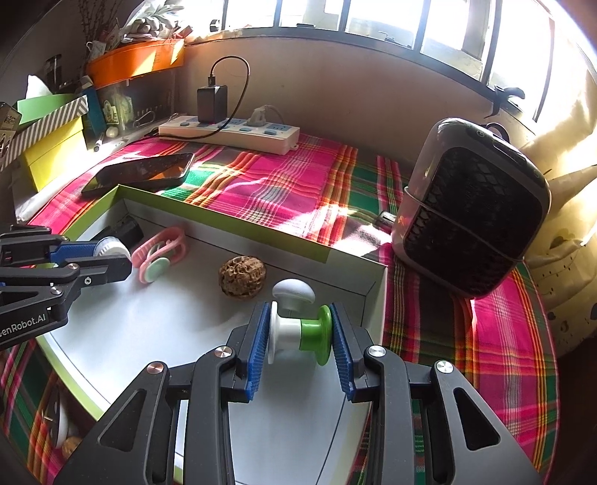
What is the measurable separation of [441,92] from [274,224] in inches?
14.67

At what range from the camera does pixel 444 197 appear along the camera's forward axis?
0.132 m

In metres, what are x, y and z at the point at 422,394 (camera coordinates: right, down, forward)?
(0.047, 0.053, 0.063)

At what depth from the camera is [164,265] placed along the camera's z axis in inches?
5.71

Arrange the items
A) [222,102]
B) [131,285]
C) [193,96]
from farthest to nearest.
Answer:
1. [193,96]
2. [222,102]
3. [131,285]

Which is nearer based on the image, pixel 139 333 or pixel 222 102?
pixel 139 333

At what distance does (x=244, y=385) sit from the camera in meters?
0.067

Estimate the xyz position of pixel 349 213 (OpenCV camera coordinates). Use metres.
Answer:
(0.053, -0.037, 0.228)

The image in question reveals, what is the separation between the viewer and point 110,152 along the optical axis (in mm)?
315

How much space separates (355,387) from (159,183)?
10.34 inches

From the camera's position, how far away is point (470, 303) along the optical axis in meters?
0.168

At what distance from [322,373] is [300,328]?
3.7 cm

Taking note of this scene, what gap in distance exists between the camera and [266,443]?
87 mm

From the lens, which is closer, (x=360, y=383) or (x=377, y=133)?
(x=360, y=383)

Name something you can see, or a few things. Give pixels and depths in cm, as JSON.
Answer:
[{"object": "white knob", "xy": [293, 290], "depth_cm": 12.7}, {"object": "small grey heater", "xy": [474, 213], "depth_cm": 12.2}, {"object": "white power strip", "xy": [231, 133], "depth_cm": 30.2}, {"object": "black block", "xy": [127, 228], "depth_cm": 15.1}, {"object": "walnut", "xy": [241, 277], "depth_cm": 12.6}, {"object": "white-and-green spool", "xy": [299, 332], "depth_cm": 10.6}]

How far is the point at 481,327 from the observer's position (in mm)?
149

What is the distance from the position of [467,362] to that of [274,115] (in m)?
0.438

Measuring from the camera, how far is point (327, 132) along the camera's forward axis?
403 millimetres
